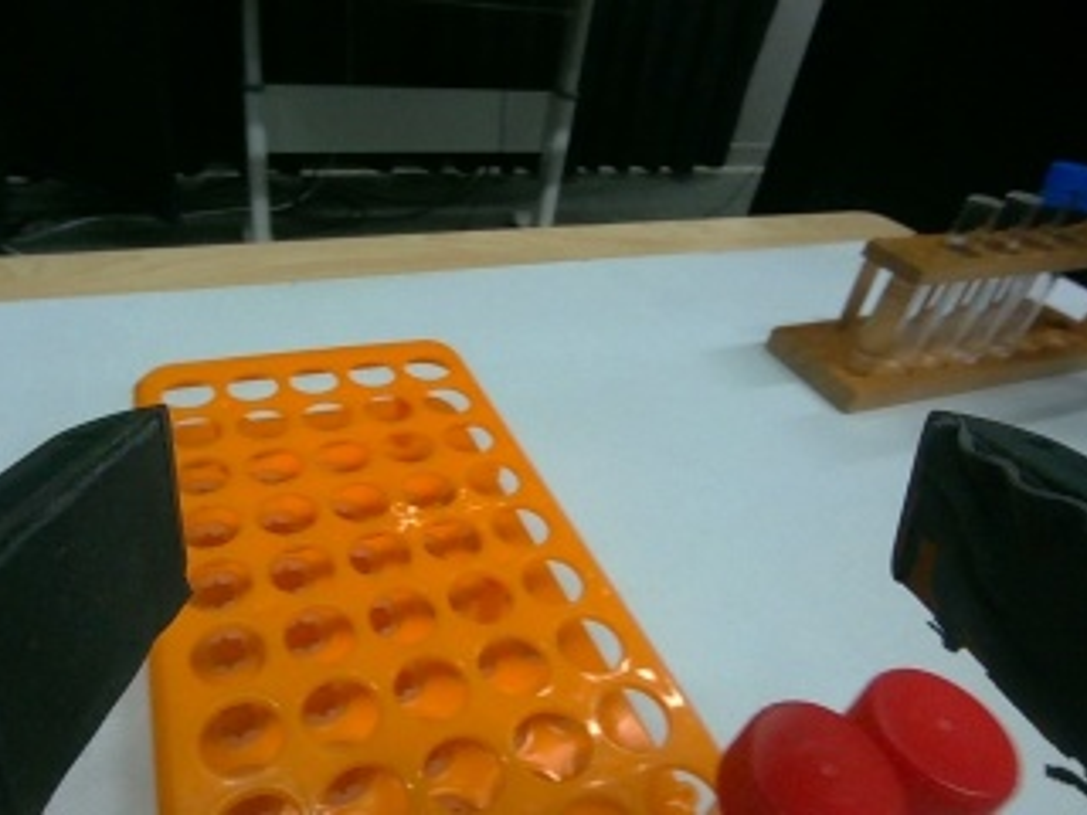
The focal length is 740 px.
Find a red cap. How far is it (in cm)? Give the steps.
Position in the image: (806, 769)
Edge pixels: (725, 758), (884, 758)
Size in pixels = 884 − 725 = 159 px
True size ≈ 2.0 cm
Distance = focal length × true size / size in pixels = 740 × 2.0 / 159 = 9.3 cm
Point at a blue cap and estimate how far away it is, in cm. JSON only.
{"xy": [1081, 185], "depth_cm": 37.9}
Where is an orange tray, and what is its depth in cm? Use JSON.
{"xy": [405, 667], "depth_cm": 18.5}
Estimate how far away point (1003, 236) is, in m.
0.384
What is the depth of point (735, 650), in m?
0.261
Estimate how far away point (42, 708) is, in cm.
6.3
